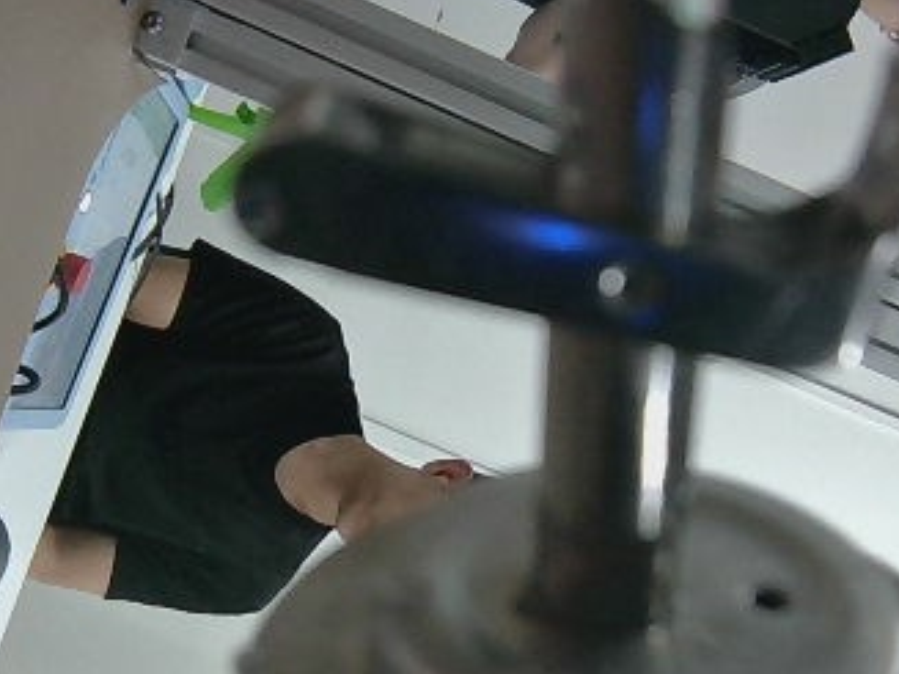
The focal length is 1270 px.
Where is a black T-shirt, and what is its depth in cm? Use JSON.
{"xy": [213, 397], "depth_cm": 159.5}
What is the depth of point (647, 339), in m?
0.130
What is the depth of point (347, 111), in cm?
12.4
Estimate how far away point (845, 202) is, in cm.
14.2
